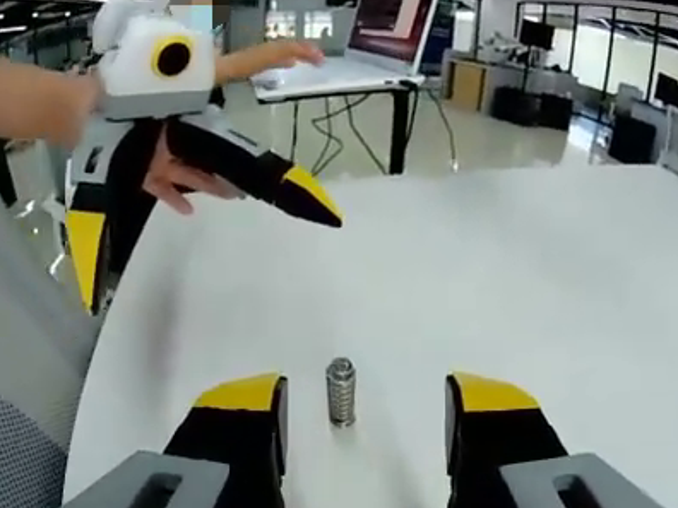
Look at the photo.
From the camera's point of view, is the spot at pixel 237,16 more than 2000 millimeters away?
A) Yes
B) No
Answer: A
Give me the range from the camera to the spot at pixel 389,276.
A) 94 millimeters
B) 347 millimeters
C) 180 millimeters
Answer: B
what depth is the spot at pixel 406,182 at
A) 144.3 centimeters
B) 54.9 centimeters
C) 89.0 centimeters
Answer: B
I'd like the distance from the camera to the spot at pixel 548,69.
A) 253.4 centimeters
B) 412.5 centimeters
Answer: B
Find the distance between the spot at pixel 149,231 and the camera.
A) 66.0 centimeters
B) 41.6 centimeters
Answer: B
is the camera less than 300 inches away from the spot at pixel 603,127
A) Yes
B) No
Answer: A
